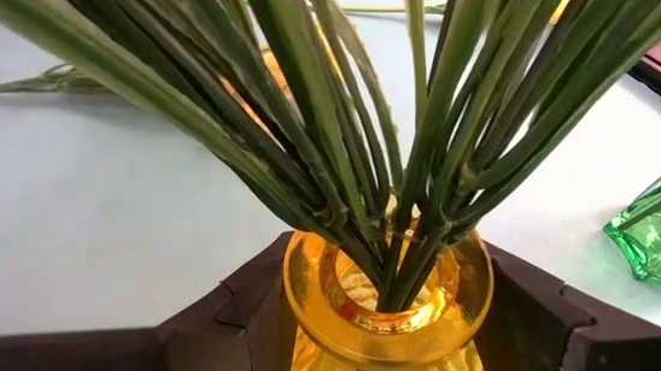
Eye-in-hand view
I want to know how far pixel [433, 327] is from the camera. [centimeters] It's roughly 8.3 cm from the lens.
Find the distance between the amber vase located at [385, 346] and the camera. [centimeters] 8.1 cm.
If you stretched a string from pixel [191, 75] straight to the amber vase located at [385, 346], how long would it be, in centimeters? I'd say 6.3 cm.
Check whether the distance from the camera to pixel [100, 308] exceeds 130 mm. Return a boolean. true
